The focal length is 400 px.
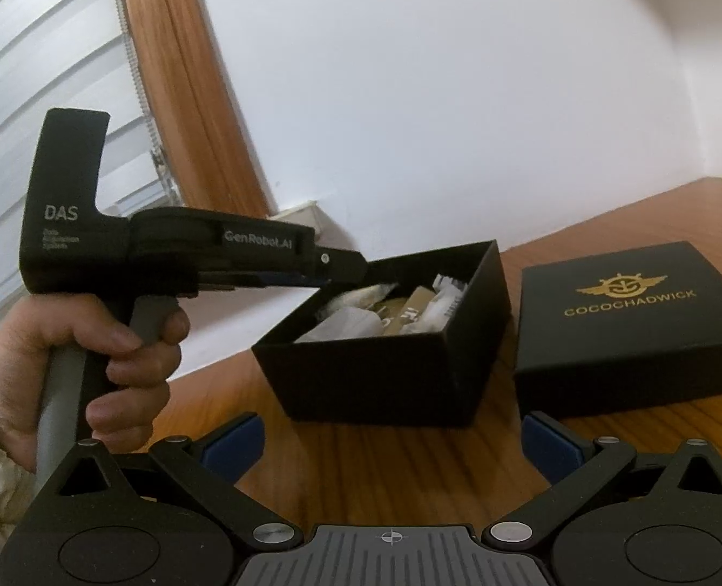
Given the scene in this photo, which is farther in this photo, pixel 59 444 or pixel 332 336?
pixel 332 336

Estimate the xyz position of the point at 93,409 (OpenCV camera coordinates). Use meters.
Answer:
(-0.116, 0.048, 0.141)

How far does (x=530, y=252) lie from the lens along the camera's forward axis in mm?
383

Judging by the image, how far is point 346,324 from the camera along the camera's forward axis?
0.806 ft

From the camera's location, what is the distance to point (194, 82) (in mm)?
321

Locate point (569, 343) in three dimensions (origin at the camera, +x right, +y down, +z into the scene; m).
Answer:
(0.098, 0.023, 0.172)

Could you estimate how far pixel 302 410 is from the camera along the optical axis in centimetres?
24.9

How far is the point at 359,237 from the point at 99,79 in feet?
1.248

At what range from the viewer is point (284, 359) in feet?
0.759

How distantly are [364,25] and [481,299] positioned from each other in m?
0.296

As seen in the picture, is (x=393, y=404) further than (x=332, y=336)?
No

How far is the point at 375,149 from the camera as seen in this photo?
373mm

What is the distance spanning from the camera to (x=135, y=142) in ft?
1.292

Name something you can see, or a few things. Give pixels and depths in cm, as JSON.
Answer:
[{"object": "box", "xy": [386, 374], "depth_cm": 19.8}]

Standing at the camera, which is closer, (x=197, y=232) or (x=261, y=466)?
(x=197, y=232)

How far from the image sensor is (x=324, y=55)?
0.340 metres

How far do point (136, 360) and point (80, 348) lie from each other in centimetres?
2.8

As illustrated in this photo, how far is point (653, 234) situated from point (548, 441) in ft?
1.074
